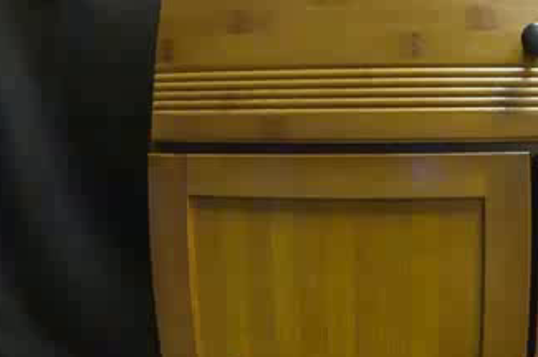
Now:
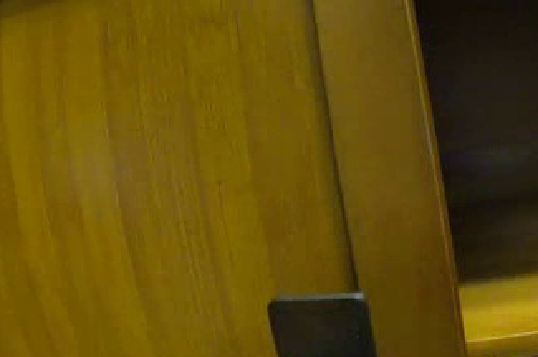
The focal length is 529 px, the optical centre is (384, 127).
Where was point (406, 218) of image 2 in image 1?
[506, 351]
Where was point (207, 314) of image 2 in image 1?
out of view
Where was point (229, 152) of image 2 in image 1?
[427, 316]
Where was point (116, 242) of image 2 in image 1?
[347, 352]
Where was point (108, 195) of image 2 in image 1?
[348, 329]
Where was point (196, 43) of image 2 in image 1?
[418, 261]
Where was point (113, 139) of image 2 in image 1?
[357, 301]
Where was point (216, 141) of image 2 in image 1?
[421, 310]
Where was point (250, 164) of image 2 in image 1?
[437, 322]
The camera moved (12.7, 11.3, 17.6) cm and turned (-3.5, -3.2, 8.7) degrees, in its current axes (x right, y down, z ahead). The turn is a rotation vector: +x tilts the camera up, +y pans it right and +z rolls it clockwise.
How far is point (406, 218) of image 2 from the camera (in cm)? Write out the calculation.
Same point in image 1: (506, 351)
Lens distortion: too large to triangulate
Depth by eye ≈ 17.7 cm
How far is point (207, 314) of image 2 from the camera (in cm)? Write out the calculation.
Same point in image 1: out of view, so can't triangulate
Depth by eye ≈ 18.6 cm
